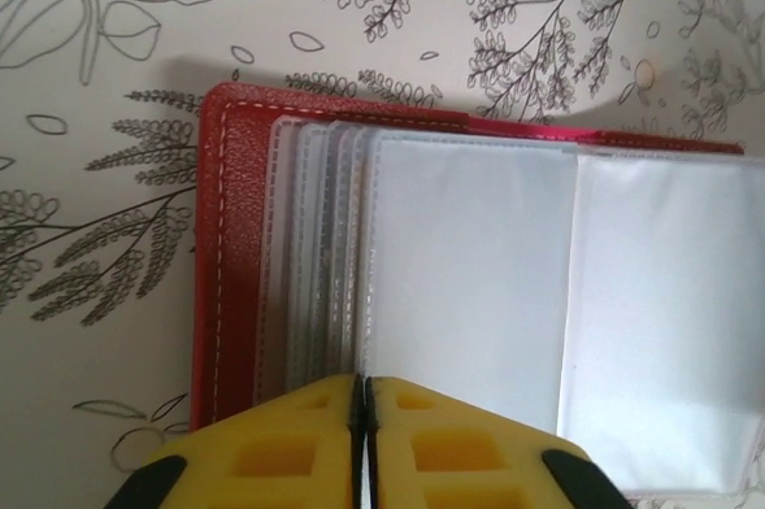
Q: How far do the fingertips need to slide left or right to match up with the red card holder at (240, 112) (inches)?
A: left by 0.8 inches
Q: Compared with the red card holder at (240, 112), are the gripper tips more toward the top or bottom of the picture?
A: bottom
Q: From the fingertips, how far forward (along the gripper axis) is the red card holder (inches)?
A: 0.7 inches
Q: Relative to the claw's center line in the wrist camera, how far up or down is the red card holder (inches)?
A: up by 1.9 inches
